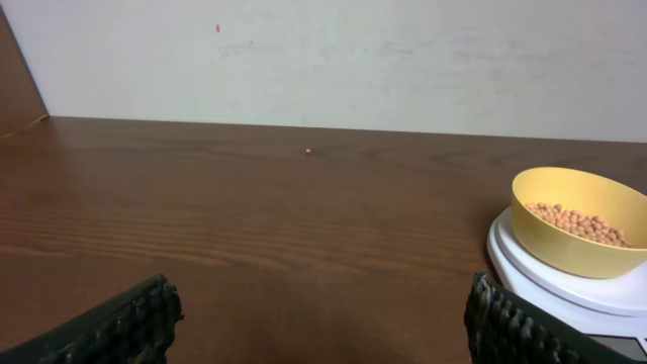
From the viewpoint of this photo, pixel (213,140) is 55 centimeters away.
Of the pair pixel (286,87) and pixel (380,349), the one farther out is pixel (286,87).
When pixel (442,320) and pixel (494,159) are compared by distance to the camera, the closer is pixel (442,320).
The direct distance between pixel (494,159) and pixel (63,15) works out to 73 centimeters.
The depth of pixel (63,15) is 52 centimeters.
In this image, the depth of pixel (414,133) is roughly 60 centimeters.
